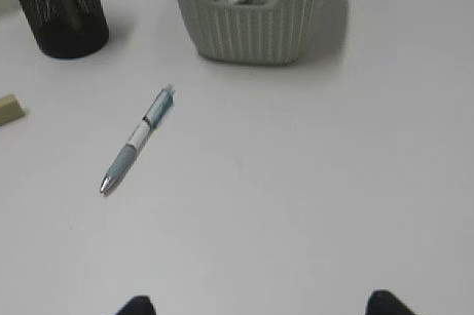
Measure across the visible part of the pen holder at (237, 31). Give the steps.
Actual size: about 12.7 cm
Edge pixels: (188, 32), (315, 32)
Size in pixels = 315 - 188 = 127 px
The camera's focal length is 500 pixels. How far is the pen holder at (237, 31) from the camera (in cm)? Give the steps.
Depth = focal length * actual size / size in pixels = 500 * 12.7 / 127 = 50.0 cm
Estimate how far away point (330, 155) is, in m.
0.453
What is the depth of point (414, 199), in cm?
42.1
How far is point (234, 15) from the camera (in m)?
0.476
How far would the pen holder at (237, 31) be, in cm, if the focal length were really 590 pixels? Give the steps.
Depth = focal length * actual size / size in pixels = 590 * 12.7 / 127 = 59.0 cm
